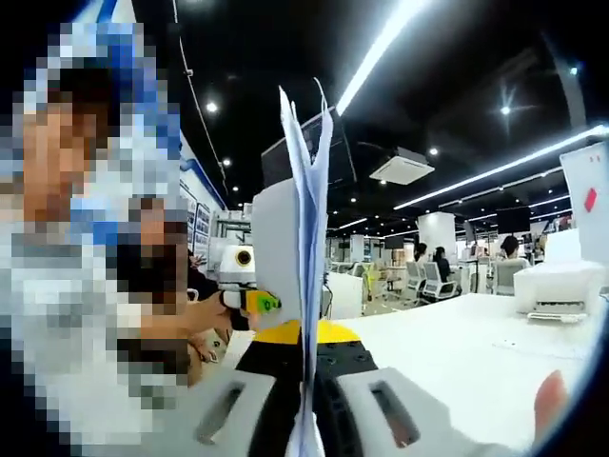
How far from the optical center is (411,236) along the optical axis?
511.5cm

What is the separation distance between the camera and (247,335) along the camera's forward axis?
466 millimetres

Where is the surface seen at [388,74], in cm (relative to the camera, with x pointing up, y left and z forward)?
(177.6, -94.2, 160.5)

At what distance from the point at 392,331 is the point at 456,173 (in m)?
4.458

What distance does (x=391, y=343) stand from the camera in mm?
412

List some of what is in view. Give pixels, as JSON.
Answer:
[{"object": "printer", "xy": [560, 286]}, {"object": "papers", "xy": [304, 238]}, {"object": "table", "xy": [457, 357]}]

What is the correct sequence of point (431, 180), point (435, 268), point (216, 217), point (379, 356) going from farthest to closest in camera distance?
point (216, 217) > point (431, 180) > point (435, 268) > point (379, 356)

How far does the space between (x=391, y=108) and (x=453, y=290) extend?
2778 mm

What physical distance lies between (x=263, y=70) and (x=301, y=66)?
447mm

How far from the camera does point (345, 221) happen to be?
4.988 m

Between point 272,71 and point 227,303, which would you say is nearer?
point 227,303

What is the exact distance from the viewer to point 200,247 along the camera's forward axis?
365.0cm

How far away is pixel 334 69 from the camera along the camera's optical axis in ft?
5.486

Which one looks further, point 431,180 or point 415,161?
point 431,180

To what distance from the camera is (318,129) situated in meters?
0.810

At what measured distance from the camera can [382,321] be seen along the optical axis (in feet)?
1.958

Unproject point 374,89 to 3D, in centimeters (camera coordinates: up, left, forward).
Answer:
(171.7, -83.5, 188.2)

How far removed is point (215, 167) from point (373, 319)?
417.2 cm
